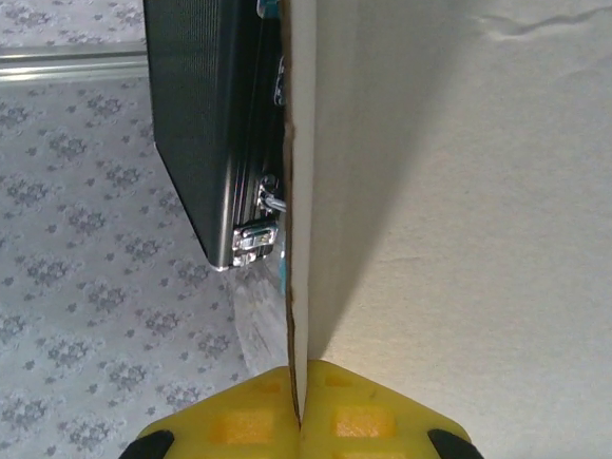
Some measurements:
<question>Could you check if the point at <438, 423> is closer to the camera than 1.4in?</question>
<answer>no</answer>
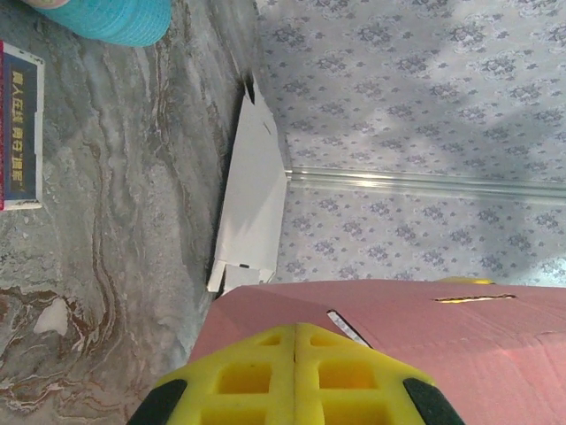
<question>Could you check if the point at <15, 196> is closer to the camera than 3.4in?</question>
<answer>no</answer>
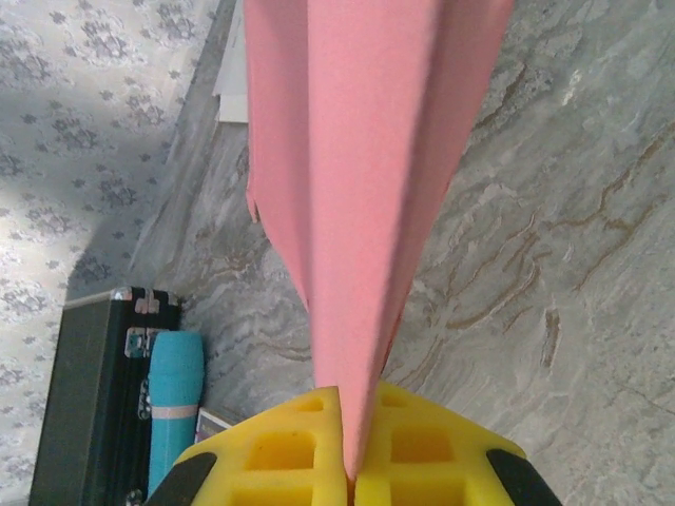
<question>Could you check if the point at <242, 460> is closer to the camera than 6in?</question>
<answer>yes</answer>
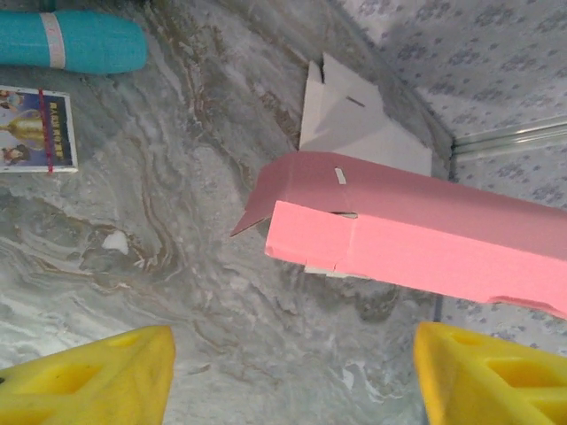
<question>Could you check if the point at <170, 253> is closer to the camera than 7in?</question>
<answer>no</answer>
